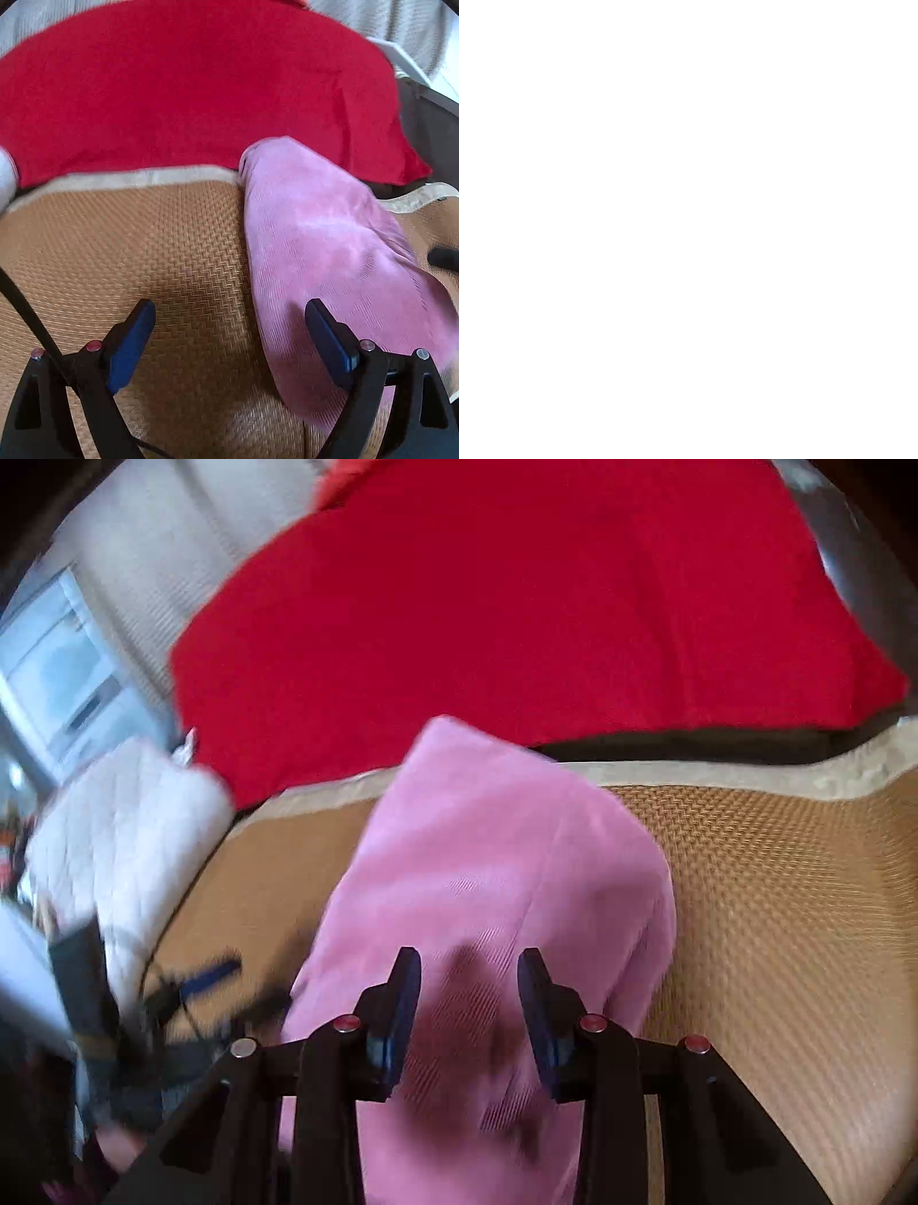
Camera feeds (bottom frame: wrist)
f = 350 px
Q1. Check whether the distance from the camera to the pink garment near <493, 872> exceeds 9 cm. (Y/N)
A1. Y

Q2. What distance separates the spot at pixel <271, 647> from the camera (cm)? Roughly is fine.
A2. About 46 cm from the camera.

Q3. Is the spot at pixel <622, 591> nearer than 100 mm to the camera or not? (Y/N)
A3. N

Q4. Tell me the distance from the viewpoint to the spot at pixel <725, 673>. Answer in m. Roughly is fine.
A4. Somewhere near 0.24 m.

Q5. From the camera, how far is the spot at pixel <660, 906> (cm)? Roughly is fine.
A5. Approximately 14 cm.

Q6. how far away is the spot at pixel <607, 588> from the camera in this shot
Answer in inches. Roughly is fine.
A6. The depth is 10 in.

